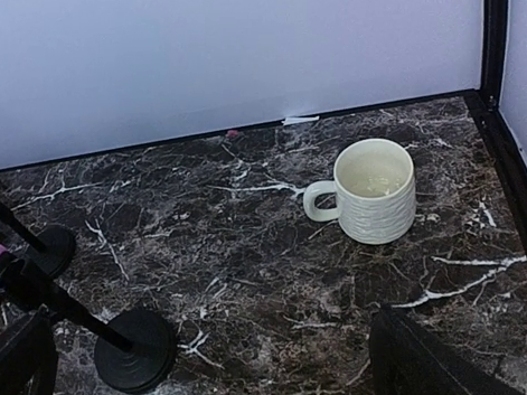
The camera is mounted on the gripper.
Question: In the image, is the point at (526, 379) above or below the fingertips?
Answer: below

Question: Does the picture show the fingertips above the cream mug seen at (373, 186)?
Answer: no

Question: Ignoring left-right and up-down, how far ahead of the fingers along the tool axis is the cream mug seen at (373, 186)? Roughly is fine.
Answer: 31 cm

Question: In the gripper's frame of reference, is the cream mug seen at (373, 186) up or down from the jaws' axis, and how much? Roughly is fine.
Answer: down 15 cm

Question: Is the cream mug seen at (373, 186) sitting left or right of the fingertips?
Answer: right

